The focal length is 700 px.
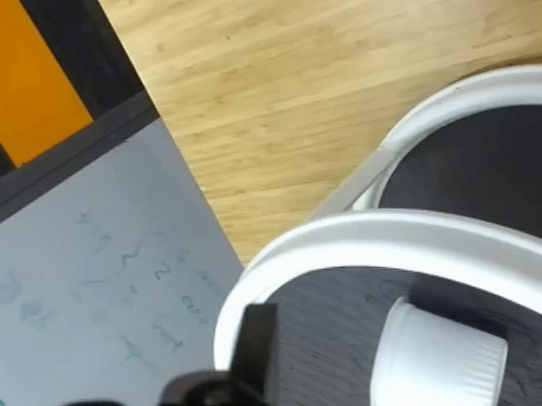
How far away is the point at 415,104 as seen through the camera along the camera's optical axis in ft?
1.483

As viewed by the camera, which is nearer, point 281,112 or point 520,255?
point 520,255

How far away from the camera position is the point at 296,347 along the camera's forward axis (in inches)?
14.18

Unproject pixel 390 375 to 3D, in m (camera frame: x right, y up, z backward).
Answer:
(0.046, -0.066, -0.260)

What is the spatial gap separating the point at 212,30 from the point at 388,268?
303 mm

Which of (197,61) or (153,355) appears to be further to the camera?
(153,355)

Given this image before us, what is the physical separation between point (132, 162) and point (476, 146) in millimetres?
832

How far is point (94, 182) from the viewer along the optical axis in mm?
1117

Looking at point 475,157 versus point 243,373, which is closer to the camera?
point 243,373

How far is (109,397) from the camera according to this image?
1052mm

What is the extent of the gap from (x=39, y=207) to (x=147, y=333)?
0.252m

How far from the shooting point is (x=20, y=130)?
2483mm

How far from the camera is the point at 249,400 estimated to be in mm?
114

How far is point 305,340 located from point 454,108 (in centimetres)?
15.9

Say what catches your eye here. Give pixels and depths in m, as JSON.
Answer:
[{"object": "whiteboard", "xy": [18, 356], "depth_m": 0.982}, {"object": "stand", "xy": [493, 246], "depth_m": 0.250}, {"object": "white cup", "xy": [441, 364], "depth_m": 0.251}]

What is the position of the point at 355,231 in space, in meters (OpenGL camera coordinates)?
(0.035, -0.012, -0.284)

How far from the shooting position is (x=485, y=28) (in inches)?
15.65

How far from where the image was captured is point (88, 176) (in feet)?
3.655
